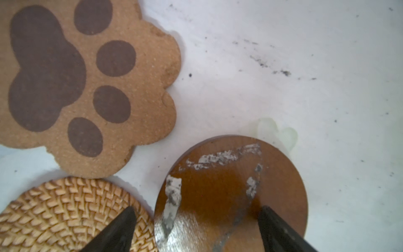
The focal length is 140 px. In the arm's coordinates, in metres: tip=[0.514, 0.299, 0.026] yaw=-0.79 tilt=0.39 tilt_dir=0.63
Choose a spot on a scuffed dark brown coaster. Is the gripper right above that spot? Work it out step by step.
Scuffed dark brown coaster: pixel (231, 191)
Where the gripper would land: (195, 214)
Offset right in the picture ≈ 0.023 m
Offset up in the picture ≈ 0.015 m
Picture right, in the arm's axes = (cos(yaw), sin(yaw)) = (cos(-0.79), sin(-0.79)) = (0.704, -0.710)
Picture up, in the arm's axes = (-sin(yaw), cos(yaw)) = (0.710, 0.704)
Move = offset right × picture right + offset up × picture up = 0.023 × (0.704, -0.710) + 0.015 × (0.710, 0.704) = (0.027, -0.006) m
New position = tip + move = (0.514, 0.299) + (0.027, -0.006) = (0.541, 0.293) m
Length of the move = √(0.027² + (-0.006)²) = 0.028 m
Lined up (within 0.02 m)? 0.028 ≥ 0.02, so no
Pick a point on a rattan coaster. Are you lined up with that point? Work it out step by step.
Rattan coaster: pixel (65, 207)
Where the gripper would land: (195, 214)
Offset right in the picture ≈ -0.086 m
Offset up in the picture ≈ 0.006 m
Picture right, in the arm's axes = (cos(yaw), sin(yaw)) = (cos(-0.79), sin(-0.79)) = (0.704, -0.710)
Picture up, in the arm's axes = (-sin(yaw), cos(yaw)) = (0.710, 0.704)
Move = offset right × picture right + offset up × picture up = -0.086 × (0.704, -0.710) + 0.006 × (0.710, 0.704) = (-0.056, 0.065) m
New position = tip + move = (0.514, 0.299) + (-0.056, 0.065) = (0.458, 0.364) m
Length of the move = √((-0.056)² + 0.065²) = 0.086 m
Lined up (within 0.02 m)? 0.086 ≥ 0.02, so no
